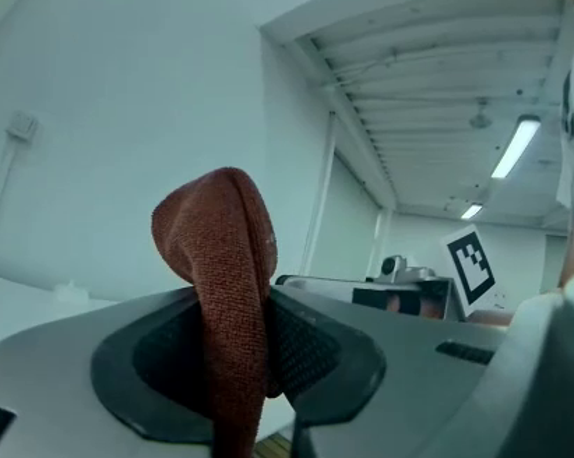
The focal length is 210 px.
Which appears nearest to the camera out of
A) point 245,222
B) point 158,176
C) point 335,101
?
point 245,222

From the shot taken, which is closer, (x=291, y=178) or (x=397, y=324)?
(x=397, y=324)

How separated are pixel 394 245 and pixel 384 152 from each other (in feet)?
7.416

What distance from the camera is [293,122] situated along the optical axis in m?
1.360

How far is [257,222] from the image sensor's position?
99 mm

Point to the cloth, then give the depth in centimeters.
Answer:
(219, 250), 9.0 centimeters

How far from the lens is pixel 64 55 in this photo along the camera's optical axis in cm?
28.2

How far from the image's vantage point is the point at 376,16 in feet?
3.037

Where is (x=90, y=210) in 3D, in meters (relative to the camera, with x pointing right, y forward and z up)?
(-0.667, 0.524, 0.034)

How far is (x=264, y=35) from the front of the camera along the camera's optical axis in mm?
978

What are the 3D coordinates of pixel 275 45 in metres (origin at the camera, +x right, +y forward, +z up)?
(-0.006, 1.072, 1.192)

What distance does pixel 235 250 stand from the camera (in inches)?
3.58

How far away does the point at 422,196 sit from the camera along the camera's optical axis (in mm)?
3843

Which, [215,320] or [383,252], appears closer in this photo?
[215,320]

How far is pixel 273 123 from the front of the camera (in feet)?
3.894

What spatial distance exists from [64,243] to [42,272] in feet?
0.446

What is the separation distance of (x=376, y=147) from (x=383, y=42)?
1.577 m

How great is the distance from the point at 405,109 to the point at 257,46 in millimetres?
1543
